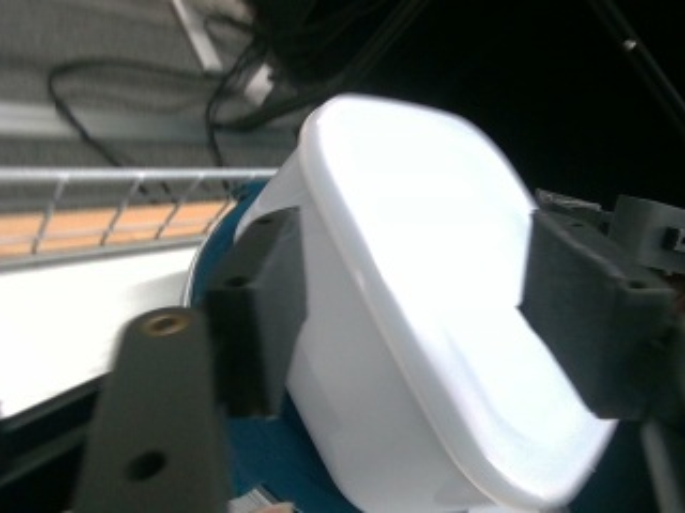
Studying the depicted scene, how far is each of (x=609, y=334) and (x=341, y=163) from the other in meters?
0.097

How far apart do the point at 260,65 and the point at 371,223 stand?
6.185 ft

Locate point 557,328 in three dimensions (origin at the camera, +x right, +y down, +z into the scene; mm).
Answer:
(46, 15, 95)

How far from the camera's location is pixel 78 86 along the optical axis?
1.612 meters

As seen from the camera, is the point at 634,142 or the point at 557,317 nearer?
the point at 557,317

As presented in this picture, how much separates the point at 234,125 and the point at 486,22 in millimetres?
1010

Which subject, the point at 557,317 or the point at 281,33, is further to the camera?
the point at 281,33

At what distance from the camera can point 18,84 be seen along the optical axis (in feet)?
4.908

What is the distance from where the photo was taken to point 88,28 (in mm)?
1775

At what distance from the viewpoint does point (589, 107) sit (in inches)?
47.89

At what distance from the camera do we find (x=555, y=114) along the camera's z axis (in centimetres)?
127.3

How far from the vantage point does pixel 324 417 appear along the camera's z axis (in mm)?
155

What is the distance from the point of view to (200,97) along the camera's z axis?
1921 millimetres

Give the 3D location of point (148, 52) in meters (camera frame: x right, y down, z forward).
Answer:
(-0.753, -0.802, 1.889)

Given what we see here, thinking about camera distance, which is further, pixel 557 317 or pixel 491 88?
pixel 491 88

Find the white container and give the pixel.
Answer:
(435, 278)

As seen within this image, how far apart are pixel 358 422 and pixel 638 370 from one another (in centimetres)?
8.9

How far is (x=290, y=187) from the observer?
158 millimetres
